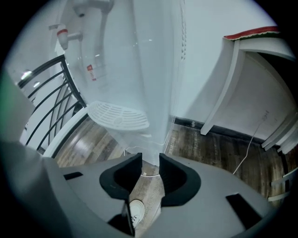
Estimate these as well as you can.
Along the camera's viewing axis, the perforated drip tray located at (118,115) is 14.4 cm out.
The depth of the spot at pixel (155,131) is 12.8 cm.
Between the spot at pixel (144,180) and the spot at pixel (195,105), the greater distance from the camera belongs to the spot at pixel (195,105).
